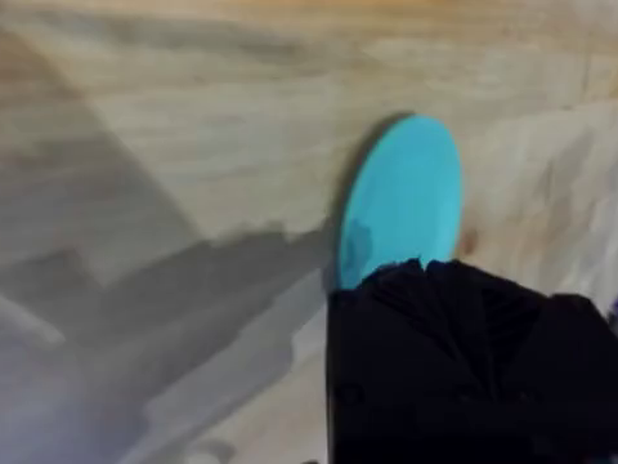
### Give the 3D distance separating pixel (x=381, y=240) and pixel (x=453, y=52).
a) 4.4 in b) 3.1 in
a) 4.4 in

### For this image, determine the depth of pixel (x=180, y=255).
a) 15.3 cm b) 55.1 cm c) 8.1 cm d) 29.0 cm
a) 15.3 cm

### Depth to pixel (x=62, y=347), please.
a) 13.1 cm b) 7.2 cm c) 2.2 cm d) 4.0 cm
a) 13.1 cm

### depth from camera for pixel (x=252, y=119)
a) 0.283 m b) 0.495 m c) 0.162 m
c) 0.162 m

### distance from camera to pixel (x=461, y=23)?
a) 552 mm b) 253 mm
b) 253 mm

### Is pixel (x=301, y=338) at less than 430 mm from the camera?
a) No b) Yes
b) Yes

